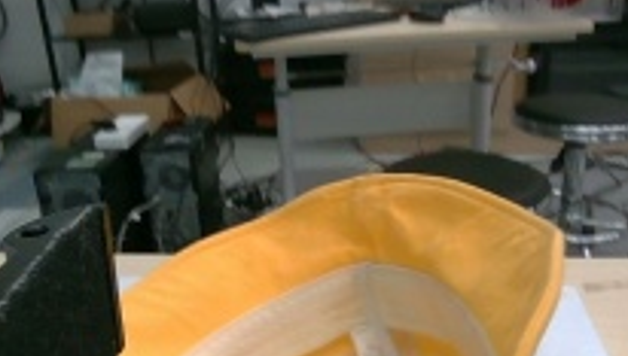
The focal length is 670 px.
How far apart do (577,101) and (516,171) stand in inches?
21.05

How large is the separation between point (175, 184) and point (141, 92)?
1.074 metres

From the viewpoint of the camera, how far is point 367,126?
6.474ft

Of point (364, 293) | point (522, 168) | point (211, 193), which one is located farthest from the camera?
point (211, 193)

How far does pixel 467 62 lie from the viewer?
256.3cm

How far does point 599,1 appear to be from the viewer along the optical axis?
1616 mm

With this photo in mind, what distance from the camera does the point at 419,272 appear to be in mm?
287

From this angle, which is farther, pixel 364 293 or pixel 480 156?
pixel 480 156

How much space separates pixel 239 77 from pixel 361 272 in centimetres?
266.1

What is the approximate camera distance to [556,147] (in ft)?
8.356

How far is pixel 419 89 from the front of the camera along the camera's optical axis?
1969mm

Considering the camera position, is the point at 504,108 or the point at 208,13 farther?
the point at 208,13

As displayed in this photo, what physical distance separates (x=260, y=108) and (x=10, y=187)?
1058 millimetres

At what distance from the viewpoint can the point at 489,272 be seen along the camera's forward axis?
0.812 ft

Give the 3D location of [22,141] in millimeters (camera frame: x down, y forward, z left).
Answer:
(-170, 3157, 1370)

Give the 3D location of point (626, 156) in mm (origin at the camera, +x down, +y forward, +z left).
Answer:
(-83, 2563, -1222)

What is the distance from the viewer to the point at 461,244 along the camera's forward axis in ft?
0.882

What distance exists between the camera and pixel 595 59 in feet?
8.467

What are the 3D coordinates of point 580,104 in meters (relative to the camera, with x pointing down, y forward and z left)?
(-0.182, 1.650, -0.668)

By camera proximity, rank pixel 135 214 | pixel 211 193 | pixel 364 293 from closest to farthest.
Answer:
1. pixel 364 293
2. pixel 135 214
3. pixel 211 193

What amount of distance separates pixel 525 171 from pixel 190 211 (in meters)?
0.938

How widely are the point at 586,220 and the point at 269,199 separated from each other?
3.274 feet

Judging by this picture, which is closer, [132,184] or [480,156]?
[480,156]
